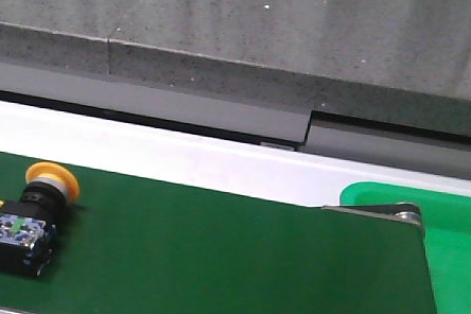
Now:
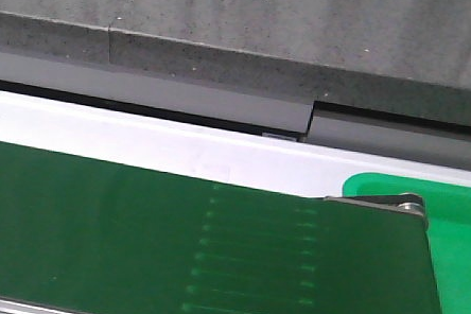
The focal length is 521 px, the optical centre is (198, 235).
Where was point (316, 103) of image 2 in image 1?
[313, 113]
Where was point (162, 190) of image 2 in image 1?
[161, 199]
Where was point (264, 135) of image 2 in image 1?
[262, 144]
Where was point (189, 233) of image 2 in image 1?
[187, 243]
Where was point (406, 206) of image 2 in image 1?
[403, 215]
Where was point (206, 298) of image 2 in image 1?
[204, 307]
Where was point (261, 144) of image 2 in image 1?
[259, 153]
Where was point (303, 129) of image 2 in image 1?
[301, 139]
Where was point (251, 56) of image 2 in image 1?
[249, 67]
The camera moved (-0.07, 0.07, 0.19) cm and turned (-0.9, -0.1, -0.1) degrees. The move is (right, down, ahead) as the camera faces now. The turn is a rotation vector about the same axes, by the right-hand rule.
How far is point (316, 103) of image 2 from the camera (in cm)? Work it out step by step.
In image 1: (313, 113)
Lens distortion: small
With the camera's turn undone = (313, 113) rotated by (0.9, 0.1, 0.1) degrees = (315, 104)
Disparity in x = 315 − 316 = -1 px, too small to triangulate
Estimated depth ≈ 54.7 cm
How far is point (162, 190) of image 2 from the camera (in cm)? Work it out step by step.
In image 1: (161, 199)
Lens distortion: small
With the camera's turn undone = (161, 199) rotated by (0.9, 0.1, 0.1) degrees = (162, 191)
Disparity in y = 191 − 190 = 1 px, too small to triangulate
Estimated depth ≈ 39.2 cm
